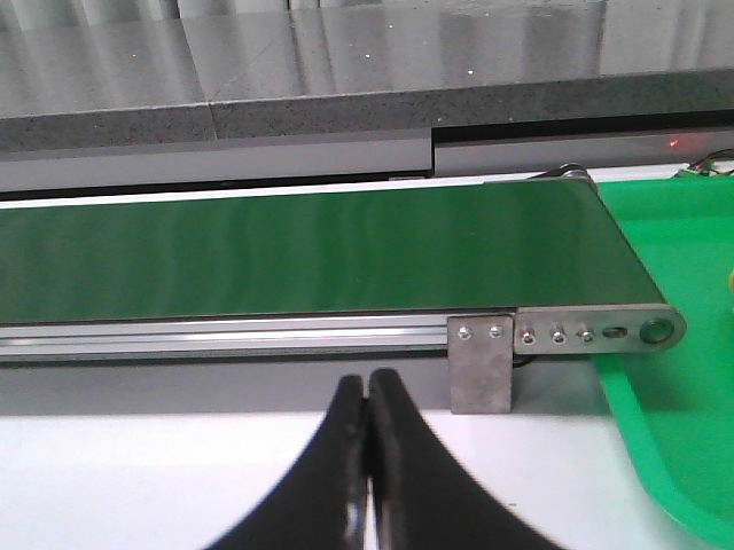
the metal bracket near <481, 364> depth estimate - 0.30 m.
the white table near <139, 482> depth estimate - 0.31 m.
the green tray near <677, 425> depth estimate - 0.30 m.
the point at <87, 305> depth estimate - 0.33 m.
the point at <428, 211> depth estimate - 0.39 m.
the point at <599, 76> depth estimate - 0.53 m.
